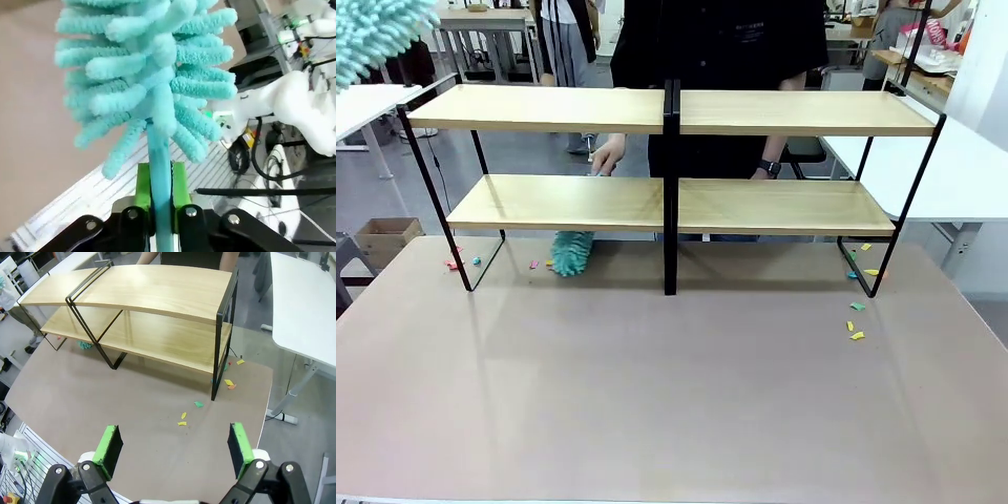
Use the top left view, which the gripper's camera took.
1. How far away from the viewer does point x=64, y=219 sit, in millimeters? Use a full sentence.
The camera sees point x=64, y=219 at a depth of 635 mm.
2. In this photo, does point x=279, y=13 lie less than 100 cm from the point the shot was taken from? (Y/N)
N
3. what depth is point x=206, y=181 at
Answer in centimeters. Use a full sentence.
From where the picture was taken, point x=206, y=181 is about 103.0 cm away.
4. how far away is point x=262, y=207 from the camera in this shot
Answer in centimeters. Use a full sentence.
Relative to the camera, point x=262, y=207 sits at a depth of 111.8 cm.
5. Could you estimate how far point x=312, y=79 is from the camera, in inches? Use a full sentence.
Along the camera's viewing axis, point x=312, y=79 is 83.9 in out.
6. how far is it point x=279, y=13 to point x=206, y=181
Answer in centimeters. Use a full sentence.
From point x=279, y=13 to point x=206, y=181 it is 157.9 cm.
